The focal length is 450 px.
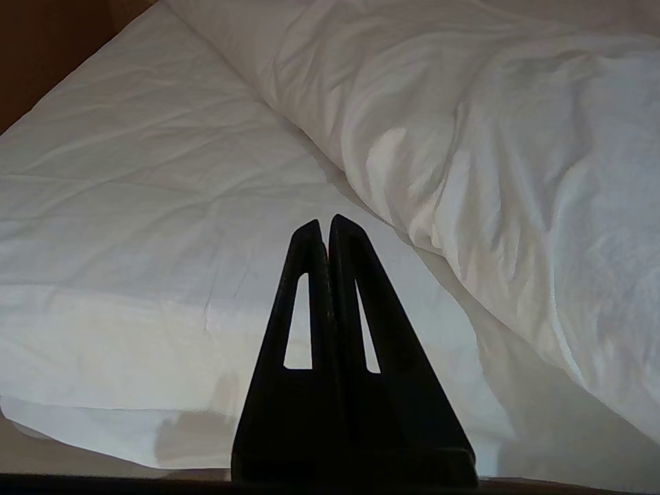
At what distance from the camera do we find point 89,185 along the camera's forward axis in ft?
1.67

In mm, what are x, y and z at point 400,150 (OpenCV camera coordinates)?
(67, -94, 444)

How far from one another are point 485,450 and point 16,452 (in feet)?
2.77

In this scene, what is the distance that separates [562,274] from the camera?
32.7cm

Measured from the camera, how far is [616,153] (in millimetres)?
364

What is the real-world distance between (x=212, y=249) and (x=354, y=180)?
16.7 cm

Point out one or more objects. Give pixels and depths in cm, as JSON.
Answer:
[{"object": "duvet", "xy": [533, 172], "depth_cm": 36.9}]

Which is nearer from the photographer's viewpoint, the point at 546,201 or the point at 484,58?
the point at 546,201

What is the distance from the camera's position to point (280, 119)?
0.64m

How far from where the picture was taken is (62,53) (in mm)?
1726

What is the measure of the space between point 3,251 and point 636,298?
559 millimetres

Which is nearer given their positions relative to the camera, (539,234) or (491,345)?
(539,234)

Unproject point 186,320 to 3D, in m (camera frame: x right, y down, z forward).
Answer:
(-0.142, 0.072, 0.432)

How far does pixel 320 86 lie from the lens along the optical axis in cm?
53.7

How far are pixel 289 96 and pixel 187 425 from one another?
1.456 ft

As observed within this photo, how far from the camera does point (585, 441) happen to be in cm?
47.4

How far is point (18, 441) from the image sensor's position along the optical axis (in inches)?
32.12

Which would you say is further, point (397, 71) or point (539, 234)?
point (397, 71)
